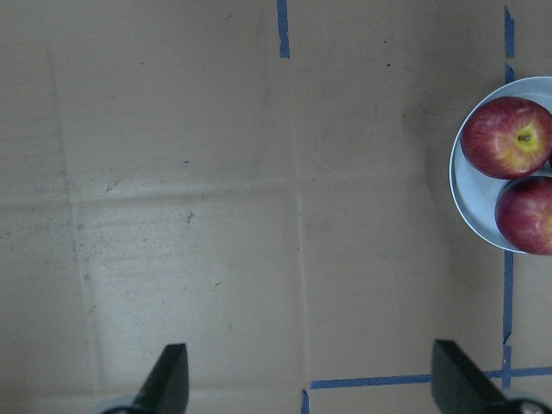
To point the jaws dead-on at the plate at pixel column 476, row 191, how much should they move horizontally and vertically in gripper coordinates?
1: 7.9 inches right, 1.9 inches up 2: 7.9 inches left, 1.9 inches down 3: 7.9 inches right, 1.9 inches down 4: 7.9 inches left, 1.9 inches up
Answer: 1
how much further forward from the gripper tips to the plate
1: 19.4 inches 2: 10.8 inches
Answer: 2
